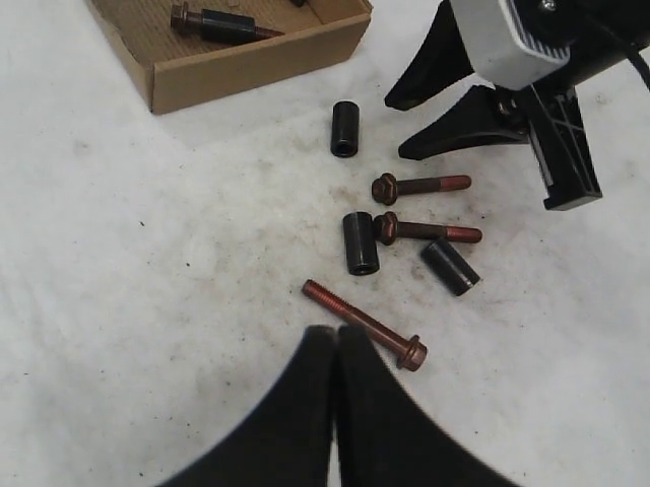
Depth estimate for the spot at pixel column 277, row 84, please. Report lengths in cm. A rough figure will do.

34 centimeters

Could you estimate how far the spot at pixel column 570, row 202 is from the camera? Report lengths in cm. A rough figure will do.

23 centimeters

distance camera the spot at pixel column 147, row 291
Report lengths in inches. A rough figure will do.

10 inches

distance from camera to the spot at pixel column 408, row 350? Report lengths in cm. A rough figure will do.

26 centimeters

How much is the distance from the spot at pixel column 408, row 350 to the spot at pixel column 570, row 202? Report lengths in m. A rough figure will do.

0.11 meters

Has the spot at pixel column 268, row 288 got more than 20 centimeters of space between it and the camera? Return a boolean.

true

